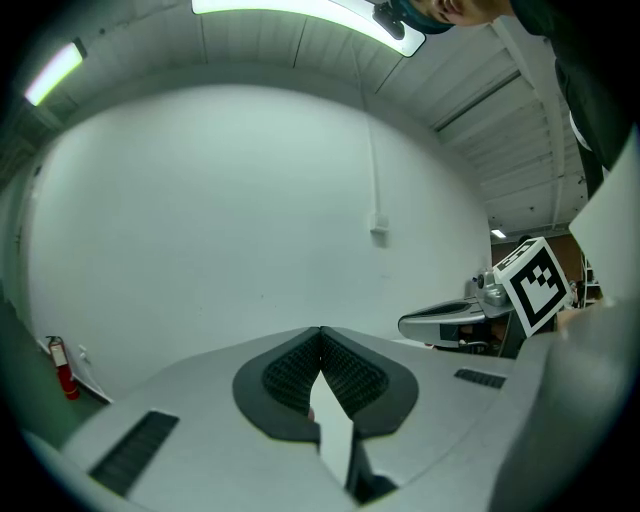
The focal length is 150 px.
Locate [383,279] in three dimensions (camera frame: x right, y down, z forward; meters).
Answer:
(0.328, 0.140, 0.744)

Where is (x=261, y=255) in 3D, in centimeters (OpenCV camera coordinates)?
(-23.9, 1.2, 58.9)

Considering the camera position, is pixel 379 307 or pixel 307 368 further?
pixel 379 307

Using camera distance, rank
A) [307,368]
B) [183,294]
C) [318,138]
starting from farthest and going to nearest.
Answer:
[318,138] > [183,294] > [307,368]

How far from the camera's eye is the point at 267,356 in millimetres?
62

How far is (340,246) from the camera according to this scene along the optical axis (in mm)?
691

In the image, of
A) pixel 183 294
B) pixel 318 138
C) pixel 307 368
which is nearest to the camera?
pixel 307 368

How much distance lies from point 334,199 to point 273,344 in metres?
0.706

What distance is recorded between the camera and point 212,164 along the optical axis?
1.807ft

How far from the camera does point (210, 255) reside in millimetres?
530

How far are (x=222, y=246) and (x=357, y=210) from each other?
25.16 inches

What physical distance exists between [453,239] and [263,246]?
1.369 m

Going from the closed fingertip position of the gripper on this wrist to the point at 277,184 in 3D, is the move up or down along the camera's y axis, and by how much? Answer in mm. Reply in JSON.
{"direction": "up", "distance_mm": 359}

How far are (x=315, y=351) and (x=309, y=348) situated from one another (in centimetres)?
1.0

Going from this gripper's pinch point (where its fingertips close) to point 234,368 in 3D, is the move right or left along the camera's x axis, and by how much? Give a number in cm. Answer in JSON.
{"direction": "left", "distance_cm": 4.4}

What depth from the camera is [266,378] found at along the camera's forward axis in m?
0.051

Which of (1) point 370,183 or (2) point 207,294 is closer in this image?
(2) point 207,294

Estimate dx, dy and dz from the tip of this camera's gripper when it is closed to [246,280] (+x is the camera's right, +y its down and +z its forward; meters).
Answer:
(-0.303, 0.059, 0.454)

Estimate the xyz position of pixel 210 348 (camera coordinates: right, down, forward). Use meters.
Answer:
(-0.458, 0.401, 0.485)

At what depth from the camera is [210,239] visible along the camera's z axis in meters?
0.534

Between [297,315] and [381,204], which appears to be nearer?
[297,315]

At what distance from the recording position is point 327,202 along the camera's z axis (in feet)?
2.271

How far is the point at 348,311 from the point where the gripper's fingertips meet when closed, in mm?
618

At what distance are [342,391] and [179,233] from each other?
75.3cm

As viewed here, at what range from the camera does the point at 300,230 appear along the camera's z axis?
2.113 feet

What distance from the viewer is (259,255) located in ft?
1.927

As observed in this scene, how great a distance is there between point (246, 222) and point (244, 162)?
29.5cm
